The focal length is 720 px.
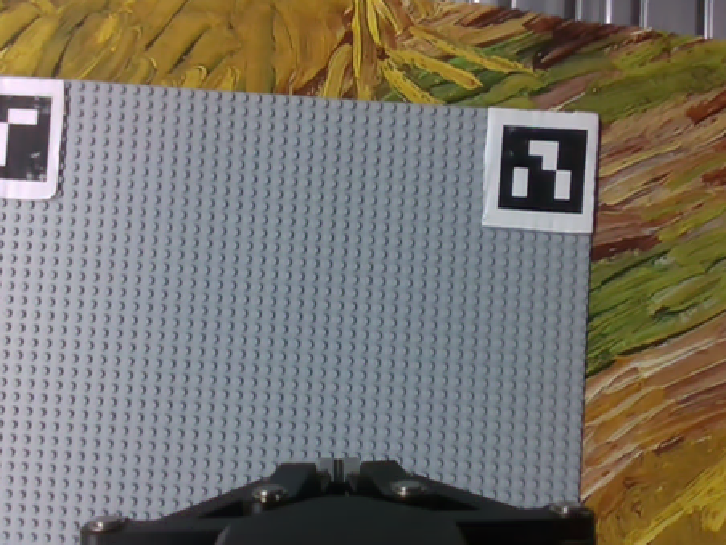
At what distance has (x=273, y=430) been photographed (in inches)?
16.54

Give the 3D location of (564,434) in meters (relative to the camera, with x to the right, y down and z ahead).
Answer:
(0.117, 0.095, 0.426)

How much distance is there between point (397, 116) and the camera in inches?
17.02

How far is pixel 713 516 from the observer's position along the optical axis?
427 mm

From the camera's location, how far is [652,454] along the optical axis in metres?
0.43

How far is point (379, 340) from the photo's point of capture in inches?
16.75

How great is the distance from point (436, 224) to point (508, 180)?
0.05 metres

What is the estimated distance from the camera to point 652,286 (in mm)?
433

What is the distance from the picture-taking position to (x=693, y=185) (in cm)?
43.6

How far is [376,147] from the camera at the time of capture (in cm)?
43.0

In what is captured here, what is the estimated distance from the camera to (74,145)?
425 millimetres

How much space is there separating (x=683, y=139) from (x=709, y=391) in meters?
0.15

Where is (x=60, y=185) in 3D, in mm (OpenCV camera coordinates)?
(-178, -51, 424)

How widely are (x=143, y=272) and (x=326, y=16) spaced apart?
0.19m

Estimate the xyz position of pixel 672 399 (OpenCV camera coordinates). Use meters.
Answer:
(0.181, 0.074, 0.430)

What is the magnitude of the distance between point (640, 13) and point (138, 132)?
31.0 centimetres

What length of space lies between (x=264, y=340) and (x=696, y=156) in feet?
0.91

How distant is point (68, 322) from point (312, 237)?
0.493ft
